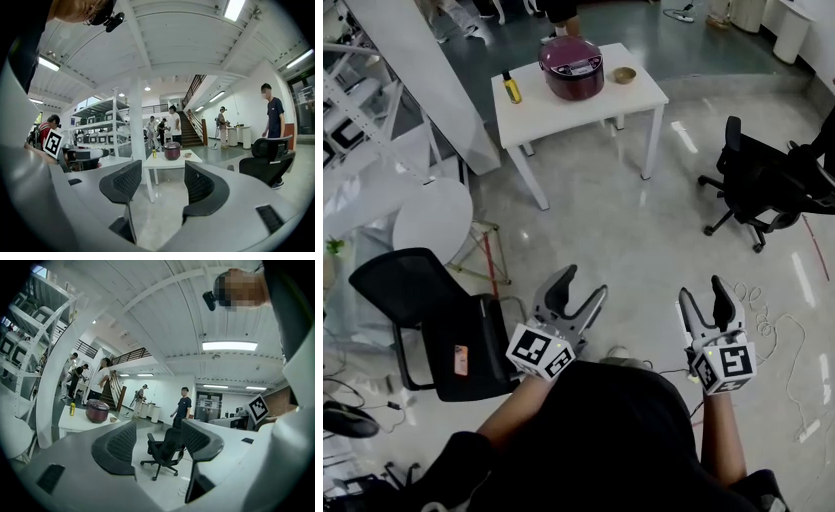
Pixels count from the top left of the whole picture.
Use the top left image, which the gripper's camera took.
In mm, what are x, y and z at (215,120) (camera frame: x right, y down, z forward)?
(2149, -204, 2543)

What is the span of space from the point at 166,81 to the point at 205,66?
258.78 inches

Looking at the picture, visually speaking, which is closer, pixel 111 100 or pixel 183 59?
pixel 111 100

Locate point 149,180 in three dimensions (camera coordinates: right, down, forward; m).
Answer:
(-0.173, 0.836, 0.973)

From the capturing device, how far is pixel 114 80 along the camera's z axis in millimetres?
1732

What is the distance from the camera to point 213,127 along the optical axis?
4.196 metres

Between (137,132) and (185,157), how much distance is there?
1050 mm

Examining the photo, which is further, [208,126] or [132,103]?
[208,126]

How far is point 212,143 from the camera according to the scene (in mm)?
3391

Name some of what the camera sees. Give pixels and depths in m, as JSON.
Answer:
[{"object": "cooker", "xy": [172, 150], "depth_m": 0.968}]

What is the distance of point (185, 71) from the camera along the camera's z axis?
162.7 centimetres

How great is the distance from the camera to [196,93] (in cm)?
355.3

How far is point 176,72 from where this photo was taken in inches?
66.27

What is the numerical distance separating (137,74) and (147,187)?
8.781 feet

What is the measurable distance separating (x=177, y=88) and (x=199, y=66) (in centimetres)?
657.4

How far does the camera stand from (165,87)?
7.697 meters

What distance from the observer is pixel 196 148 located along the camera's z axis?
9.769 ft
